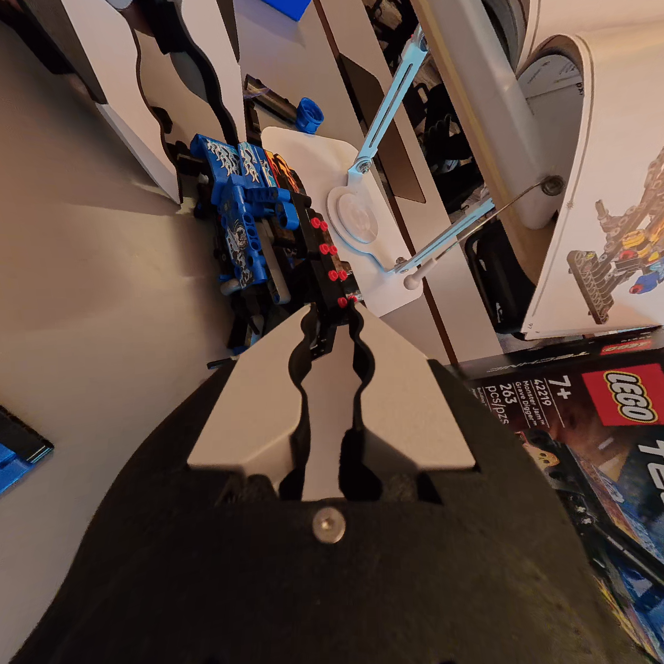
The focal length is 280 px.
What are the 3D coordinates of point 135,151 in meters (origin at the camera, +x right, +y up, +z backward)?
(-0.118, 0.108, -0.167)

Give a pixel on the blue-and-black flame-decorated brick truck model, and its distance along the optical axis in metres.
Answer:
(251, 230), 0.166 metres

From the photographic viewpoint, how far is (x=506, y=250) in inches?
47.11

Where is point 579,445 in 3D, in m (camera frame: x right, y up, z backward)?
(0.143, -0.066, -0.161)

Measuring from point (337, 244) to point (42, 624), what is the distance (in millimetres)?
295

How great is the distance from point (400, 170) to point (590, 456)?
443 mm

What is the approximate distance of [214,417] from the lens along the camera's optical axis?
74 millimetres

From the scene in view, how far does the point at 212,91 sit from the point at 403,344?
214 mm

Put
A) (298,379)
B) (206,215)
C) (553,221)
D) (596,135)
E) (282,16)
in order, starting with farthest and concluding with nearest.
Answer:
(282,16) > (206,215) > (553,221) > (596,135) > (298,379)

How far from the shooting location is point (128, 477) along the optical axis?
60 millimetres

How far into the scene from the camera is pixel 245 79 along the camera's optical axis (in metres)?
0.29

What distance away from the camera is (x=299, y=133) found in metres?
0.32

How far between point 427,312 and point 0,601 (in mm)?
394

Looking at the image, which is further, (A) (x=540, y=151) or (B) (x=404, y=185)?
(B) (x=404, y=185)

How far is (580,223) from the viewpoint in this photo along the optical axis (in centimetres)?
13.5

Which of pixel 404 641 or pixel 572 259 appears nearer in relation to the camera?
pixel 404 641

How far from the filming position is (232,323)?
0.676ft

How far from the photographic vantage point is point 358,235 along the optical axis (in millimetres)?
312
